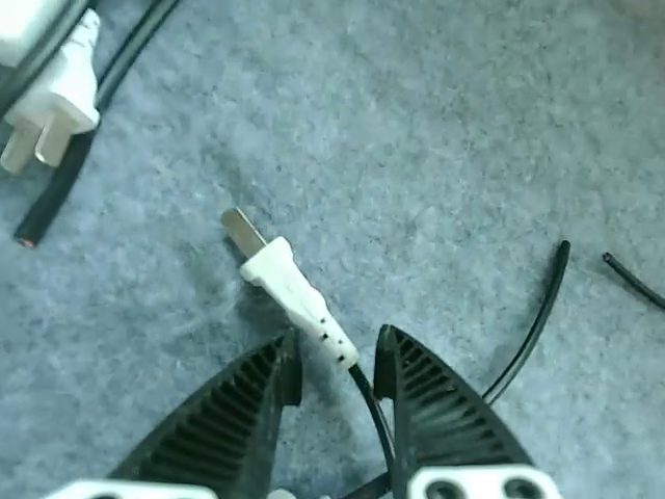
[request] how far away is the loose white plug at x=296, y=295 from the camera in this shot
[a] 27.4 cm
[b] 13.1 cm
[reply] [b] 13.1 cm
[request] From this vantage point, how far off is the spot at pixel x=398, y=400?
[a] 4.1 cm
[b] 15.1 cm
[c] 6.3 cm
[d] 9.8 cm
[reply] [d] 9.8 cm
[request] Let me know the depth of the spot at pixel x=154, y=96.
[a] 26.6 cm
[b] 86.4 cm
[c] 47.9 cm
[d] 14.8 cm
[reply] [d] 14.8 cm
